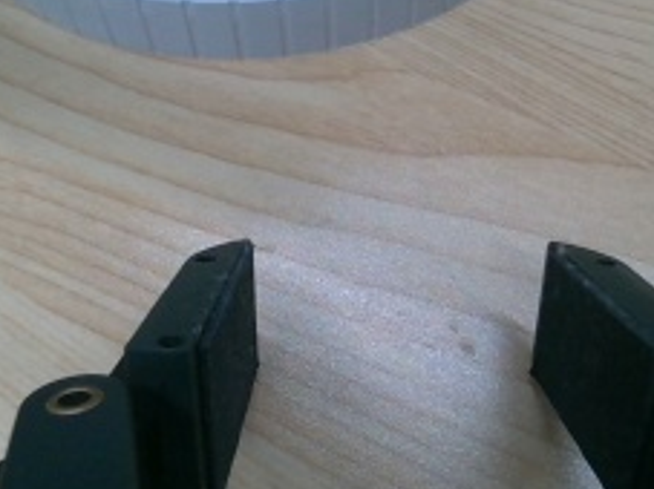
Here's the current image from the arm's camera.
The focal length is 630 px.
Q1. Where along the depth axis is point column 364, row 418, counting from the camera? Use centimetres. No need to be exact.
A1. 10 cm

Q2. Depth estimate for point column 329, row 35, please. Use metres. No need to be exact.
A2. 0.14 m

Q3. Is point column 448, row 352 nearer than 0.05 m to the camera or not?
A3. no

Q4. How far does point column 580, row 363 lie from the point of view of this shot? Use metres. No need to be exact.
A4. 0.08 m

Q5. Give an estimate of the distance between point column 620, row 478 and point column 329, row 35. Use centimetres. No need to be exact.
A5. 11 cm

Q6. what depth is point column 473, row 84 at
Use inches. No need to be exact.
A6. 6 in

